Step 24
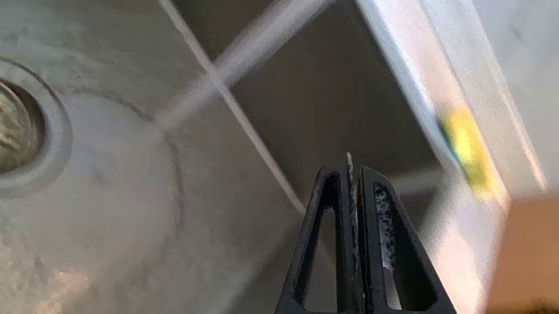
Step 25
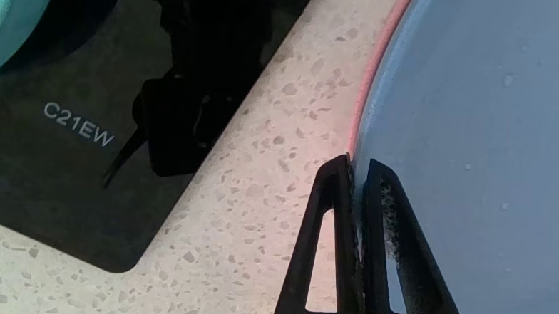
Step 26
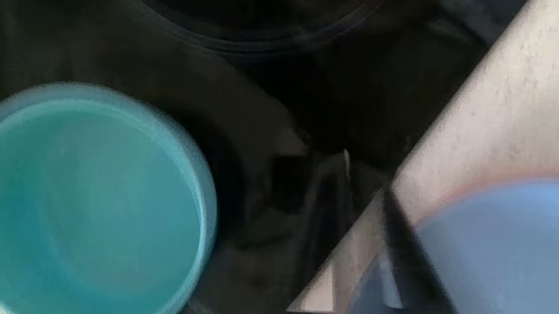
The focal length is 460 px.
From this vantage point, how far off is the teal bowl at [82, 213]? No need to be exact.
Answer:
Roughly 26cm.
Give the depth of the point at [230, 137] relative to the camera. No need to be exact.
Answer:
Roughly 26cm.
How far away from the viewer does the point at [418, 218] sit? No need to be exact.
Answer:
Roughly 25cm.
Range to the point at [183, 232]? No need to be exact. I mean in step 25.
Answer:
Roughly 18cm.
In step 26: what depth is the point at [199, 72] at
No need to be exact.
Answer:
Roughly 26cm.
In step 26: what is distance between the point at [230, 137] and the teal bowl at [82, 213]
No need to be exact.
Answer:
Roughly 9cm.
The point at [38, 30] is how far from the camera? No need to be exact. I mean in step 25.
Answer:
Roughly 14cm.
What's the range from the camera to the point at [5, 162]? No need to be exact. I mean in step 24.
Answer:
Roughly 39cm.
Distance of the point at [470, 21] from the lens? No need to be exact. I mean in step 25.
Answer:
Roughly 14cm.
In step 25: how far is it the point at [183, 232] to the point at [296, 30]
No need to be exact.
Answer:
Roughly 8cm.
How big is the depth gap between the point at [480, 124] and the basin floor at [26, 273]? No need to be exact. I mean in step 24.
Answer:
Roughly 19cm.
